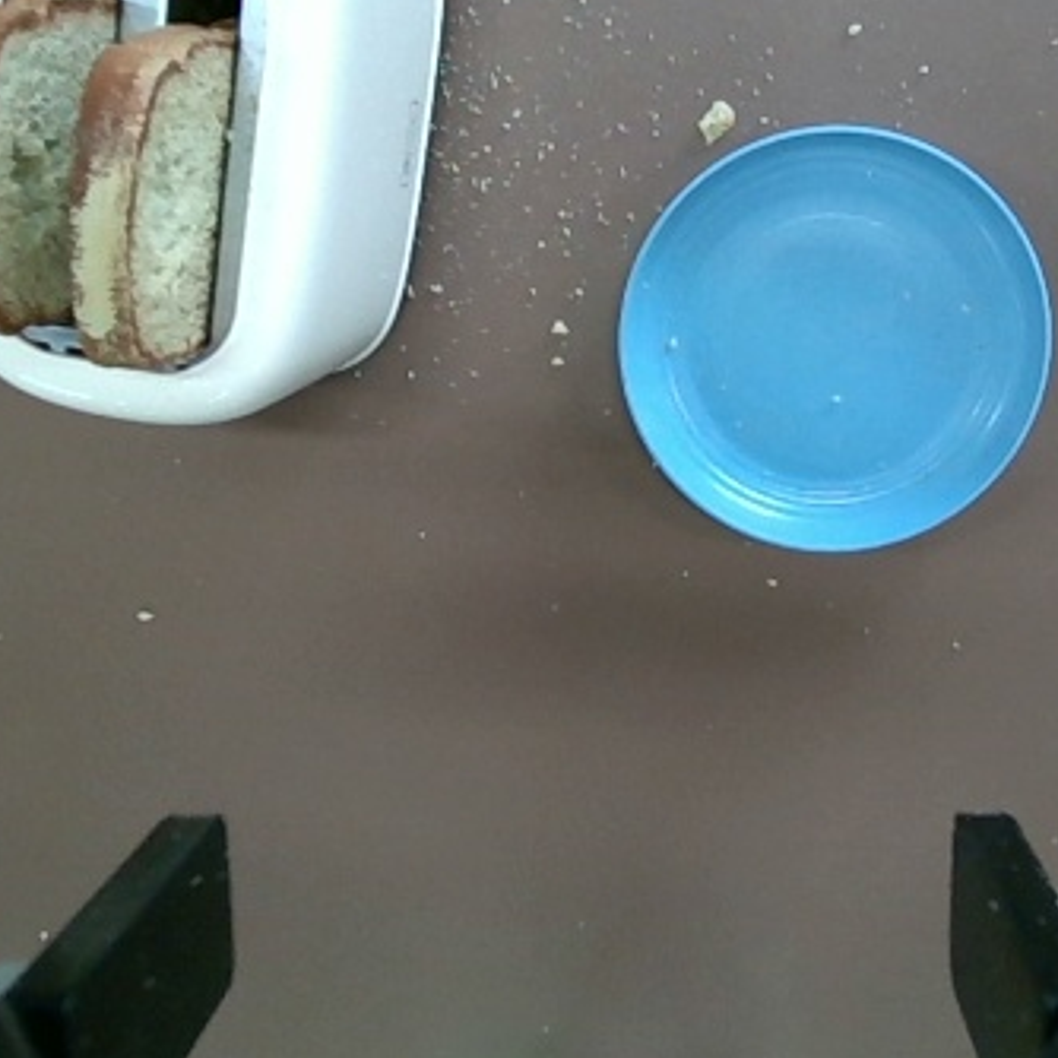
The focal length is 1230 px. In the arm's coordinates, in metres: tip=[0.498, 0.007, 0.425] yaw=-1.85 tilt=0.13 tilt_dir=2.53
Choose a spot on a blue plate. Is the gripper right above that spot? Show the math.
Blue plate: pixel (834, 318)
Going straight down, the gripper lands at: (690, 318)
Gap right in the picture ≈ 0.067 m
Gap up in the picture ≈ -0.002 m
Picture right, in the arm's axes = (cos(yaw), sin(yaw)) = (cos(-1.85), sin(-1.85)) = (-0.276, -0.961)
Picture up, in the arm's axes = (-sin(yaw), cos(yaw)) = (0.961, -0.276)
Move = gap right × picture right + gap up × picture up = 0.067 × (-0.276, -0.961) + (-0.002) × (0.961, -0.276) = (-0.020, -0.064) m
Target = tip + move = (0.498, 0.007) + (-0.020, -0.064) = (0.478, -0.057) m
Length of the move = √((-0.020)² + (-0.064)²) = 0.067 m
Lined up (within 0.02 m)? 0.067 ≥ 0.02, so no
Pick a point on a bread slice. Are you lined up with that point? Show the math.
Bread slice: pixel (11, 61)
Going straight down, the gripper lands at: (690, 318)
Gap right in the picture ≈ -0.192 m
Gap up in the picture ≈ 0.115 m
Picture right, in the arm's axes = (cos(yaw), sin(yaw)) = (cos(-1.85), sin(-1.85)) = (-0.276, -0.961)
Picture up, in the arm's axes = (-sin(yaw), cos(yaw)) = (0.961, -0.276)
Move = gap right × picture right + gap up × picture up = -0.192 × (-0.276, -0.961) + 0.115 × (0.961, -0.276) = (0.164, 0.153) m
Target = tip + move = (0.498, 0.007) + (0.164, 0.153) = (0.662, 0.160) m
Length of the move = √(0.164² + 0.153²) = 0.224 m
Lined up (within 0.02 m)? 0.224 ≥ 0.02, so no
